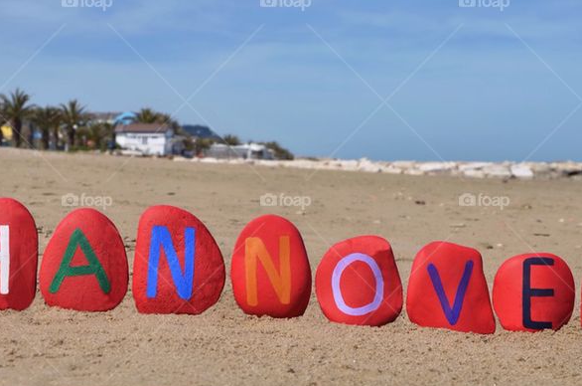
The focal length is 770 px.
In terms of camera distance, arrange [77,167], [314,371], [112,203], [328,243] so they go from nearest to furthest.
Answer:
1. [314,371]
2. [328,243]
3. [112,203]
4. [77,167]

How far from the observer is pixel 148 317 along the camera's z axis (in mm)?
5032

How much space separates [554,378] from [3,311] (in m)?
3.46

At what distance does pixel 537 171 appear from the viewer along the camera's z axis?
108 feet

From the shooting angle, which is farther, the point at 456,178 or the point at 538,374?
the point at 456,178

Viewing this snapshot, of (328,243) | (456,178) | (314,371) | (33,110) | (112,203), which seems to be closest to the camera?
(314,371)

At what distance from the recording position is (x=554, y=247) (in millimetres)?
9365

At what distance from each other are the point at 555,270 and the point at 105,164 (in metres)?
13.0

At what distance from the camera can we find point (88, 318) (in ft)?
16.2

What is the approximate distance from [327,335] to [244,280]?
2.45 ft

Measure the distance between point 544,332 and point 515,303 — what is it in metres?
0.27

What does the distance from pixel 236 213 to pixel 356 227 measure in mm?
1725

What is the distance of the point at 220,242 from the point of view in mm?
8076

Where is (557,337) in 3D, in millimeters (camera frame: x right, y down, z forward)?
(1769, 961, 5120)

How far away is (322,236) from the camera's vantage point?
9.25m

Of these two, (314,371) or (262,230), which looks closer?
(314,371)

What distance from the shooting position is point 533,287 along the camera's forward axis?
528 cm

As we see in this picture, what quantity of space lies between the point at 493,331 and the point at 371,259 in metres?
0.94

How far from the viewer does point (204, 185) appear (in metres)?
14.2

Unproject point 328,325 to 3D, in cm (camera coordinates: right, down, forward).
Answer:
(25, 89, 513)

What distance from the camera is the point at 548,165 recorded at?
116 ft

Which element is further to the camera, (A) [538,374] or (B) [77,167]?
(B) [77,167]

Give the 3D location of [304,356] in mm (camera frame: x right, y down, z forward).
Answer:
(76, 935, 4362)
